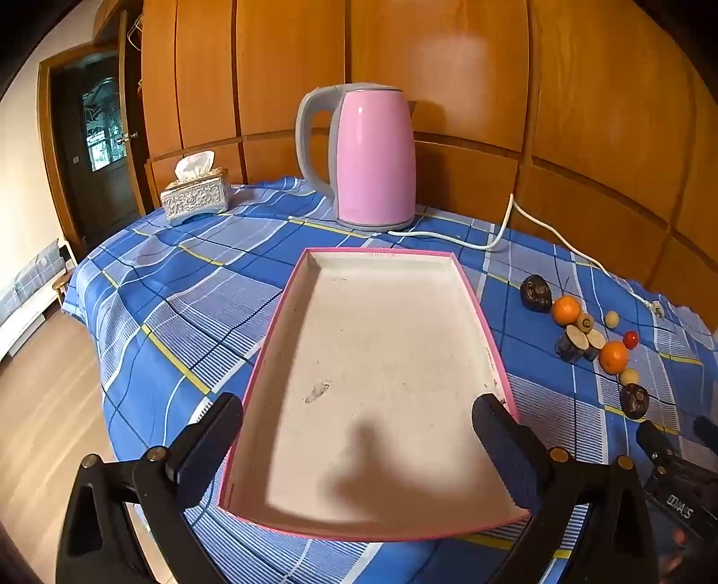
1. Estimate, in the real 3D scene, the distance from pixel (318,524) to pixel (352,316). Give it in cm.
19.1 centimetres
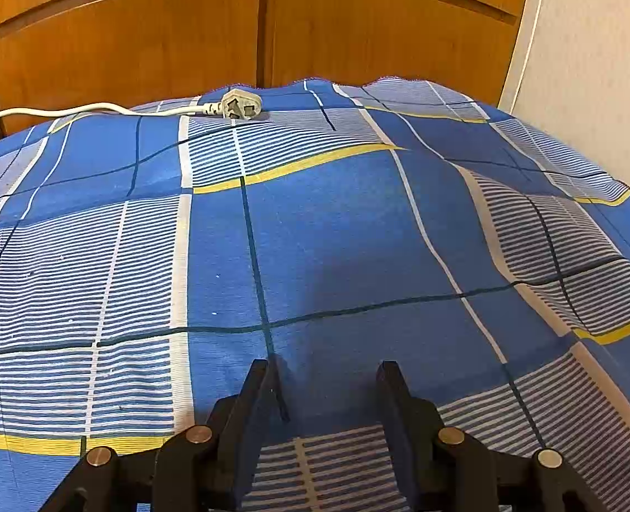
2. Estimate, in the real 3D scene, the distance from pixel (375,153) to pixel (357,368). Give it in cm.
13.1 centimetres
